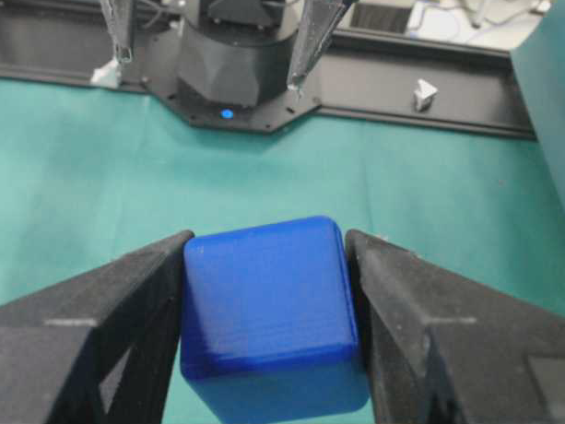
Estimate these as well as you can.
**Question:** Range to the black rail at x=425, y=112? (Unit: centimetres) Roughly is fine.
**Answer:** 67 cm from the camera.

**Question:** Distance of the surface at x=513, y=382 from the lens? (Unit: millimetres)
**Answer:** Its depth is about 79 mm.

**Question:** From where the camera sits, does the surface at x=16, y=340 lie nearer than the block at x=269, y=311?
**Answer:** Yes.

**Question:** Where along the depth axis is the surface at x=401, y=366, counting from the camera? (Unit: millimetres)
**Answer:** The surface at x=401, y=366 sits about 119 mm away.

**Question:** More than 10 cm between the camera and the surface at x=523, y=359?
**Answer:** No.

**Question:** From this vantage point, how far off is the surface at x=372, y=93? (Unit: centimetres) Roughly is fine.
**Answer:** The depth is 68 cm.

